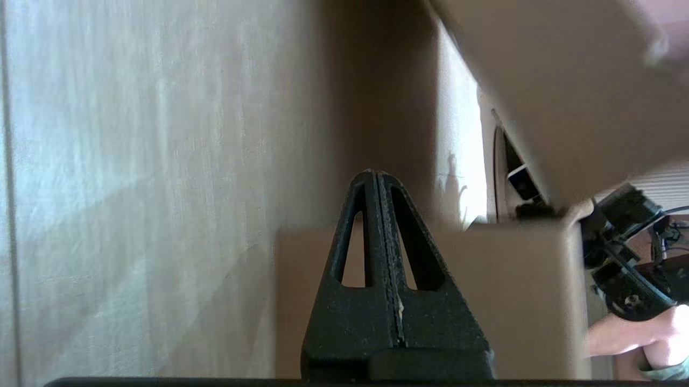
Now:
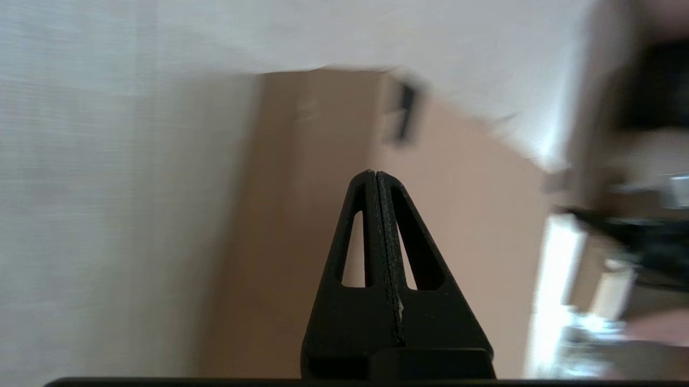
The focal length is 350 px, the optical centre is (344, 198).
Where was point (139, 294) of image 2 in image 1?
out of view
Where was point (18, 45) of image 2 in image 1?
out of view
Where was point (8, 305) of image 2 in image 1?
out of view
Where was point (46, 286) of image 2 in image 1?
out of view
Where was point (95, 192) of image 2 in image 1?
out of view
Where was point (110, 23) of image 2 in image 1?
out of view
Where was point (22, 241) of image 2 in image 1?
out of view
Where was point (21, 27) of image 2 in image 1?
out of view
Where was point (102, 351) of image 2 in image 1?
out of view
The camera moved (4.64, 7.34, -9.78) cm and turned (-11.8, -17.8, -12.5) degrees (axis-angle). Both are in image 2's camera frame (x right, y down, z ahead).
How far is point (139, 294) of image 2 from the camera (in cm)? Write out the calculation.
In image 1: out of view, so can't triangulate
Depth by eye: about 20.6 cm
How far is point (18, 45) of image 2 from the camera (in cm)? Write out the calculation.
In image 1: out of view, so can't triangulate
Depth by eye: about 14.7 cm
